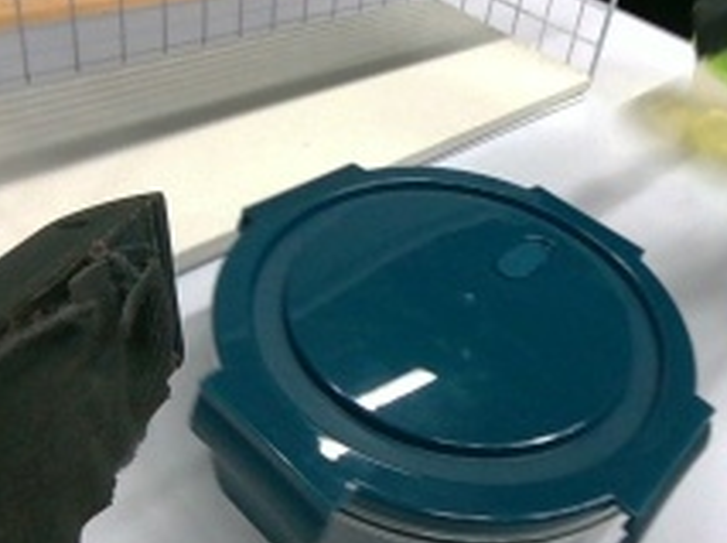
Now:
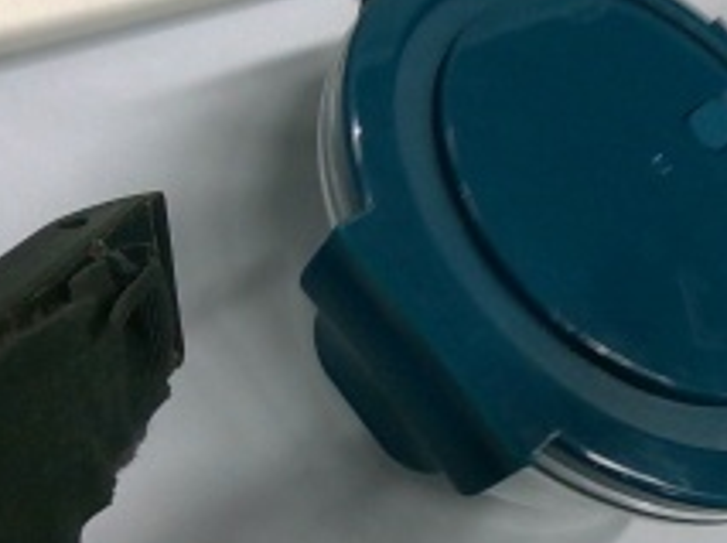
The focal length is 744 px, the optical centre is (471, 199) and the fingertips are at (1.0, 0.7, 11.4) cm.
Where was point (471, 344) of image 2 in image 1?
[294, 434]
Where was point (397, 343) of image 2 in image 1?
[244, 444]
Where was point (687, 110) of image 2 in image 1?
[497, 255]
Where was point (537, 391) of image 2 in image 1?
[348, 461]
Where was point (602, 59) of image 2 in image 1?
[426, 232]
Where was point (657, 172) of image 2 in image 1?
[464, 303]
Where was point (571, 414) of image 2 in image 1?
[377, 474]
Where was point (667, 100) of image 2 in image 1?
[478, 251]
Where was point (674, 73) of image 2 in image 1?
[486, 231]
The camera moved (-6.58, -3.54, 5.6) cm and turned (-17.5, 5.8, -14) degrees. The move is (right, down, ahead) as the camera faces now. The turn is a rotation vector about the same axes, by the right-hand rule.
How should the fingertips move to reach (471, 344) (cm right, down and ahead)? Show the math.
Same point in image 1: (294, 434)
Lens distortion: small
Corrected for the turn = (294, 434) rotated by (17.5, -5.8, 14) degrees = (197, 147)
Disparity in x = 197 - 471 = -274 px
Pixels from centre = 197 - 471 = -274 px
Depth = (focal length * move right - pixels from centre * move ahead) / disparity = (744 * (-6.58) - (-274) * 5.6) / (-274) = (-4895.52 - (-1534.4)) / (-274) = -3361.12 / (-274) = 12.3 cm
Right of the camera = (x - centre x) * depth / focal length = (471 - 471) * 12.3 / 744 = 0.0 cm
Down from the camera = (y - centre y) * depth / focal length = (344 - 199) * 12.3 / 744 = 2.4 cm
Offset = (right, down, depth) - fingertips = (0.0, 2.4, 12.3) - (1.0, 0.7, 11.4) = (-1.0, 1.7, 0.9) cm
Would closing now pinch that exact spot? no
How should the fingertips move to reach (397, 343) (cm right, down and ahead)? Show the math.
Same point in image 1: (244, 444)
Lens distortion: small
Corrected for the turn = (244, 444) rotated by (17.5, -5.8, 14) degrees = (144, 145)
Disparity in x = 144 - 397 = -253 px
Pixels from centre = 144 - 471 = -327 px
Depth = (focal length * move right - pixels from centre * move ahead) / disparity = (744 * (-6.58) - (-327) * 5.6) / (-253) = (-4895.52 - (-1831.2)) / (-253) = -3064.32 / (-253) = 12.1 cm
Right of the camera = (x - centre x) * depth / focal length = (397 - 471) * 12.1 / 744 = -1.2 cm
Down from the camera = (y - centre y) * depth / focal length = (343 - 199) * 12.1 / 744 = 2.3 cm
Offset = (right, down, depth) - fingertips = (-1.2, 2.3, 12.1) - (1.0, 0.7, 11.4) = (-2.2, 1.6, 0.7) cm
Would closing now pinch that exact spot? maybe
